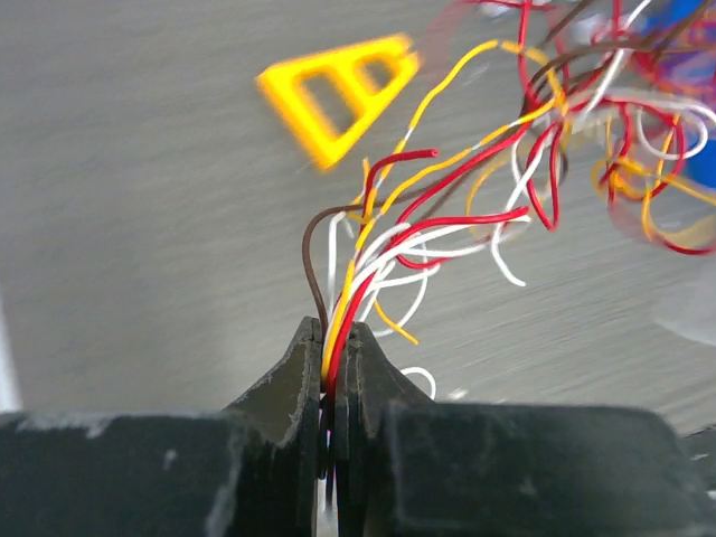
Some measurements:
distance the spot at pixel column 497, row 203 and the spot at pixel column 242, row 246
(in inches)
9.0 inches
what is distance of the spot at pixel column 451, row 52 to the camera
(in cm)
45.0 centimeters
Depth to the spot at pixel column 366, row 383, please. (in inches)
3.6 inches
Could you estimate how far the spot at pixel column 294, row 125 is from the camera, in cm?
39.8 centimeters
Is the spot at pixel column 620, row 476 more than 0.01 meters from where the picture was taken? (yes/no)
yes
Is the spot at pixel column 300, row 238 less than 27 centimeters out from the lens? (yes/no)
no
